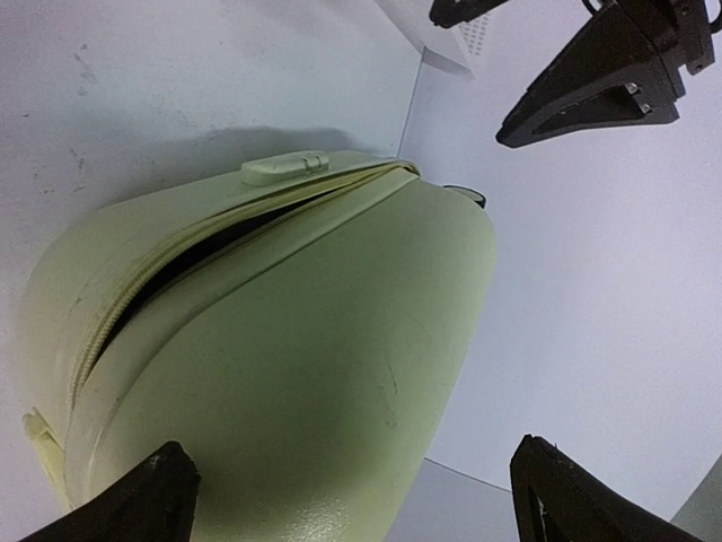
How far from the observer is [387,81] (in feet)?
1.698

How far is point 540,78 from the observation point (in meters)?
0.114

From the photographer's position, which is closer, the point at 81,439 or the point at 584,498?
the point at 584,498

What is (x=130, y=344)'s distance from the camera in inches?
4.52

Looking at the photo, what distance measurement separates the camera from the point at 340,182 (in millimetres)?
250

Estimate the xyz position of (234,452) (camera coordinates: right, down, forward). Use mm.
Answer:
(-33, 50, 98)

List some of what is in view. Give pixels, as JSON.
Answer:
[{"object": "lid", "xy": [361, 497]}]

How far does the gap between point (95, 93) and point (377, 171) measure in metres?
0.210

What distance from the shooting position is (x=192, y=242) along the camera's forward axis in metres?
0.144

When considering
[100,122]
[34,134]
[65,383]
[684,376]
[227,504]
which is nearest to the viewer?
[227,504]

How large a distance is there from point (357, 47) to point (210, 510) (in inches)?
18.28

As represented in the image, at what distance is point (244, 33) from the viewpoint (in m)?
0.256

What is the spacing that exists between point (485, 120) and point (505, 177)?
0.111 metres

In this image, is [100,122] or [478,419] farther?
[478,419]

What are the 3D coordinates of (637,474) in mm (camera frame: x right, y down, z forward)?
(629, 447, 617)

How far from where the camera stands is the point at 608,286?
60.0cm

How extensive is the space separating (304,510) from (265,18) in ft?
1.085

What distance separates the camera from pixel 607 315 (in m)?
0.609
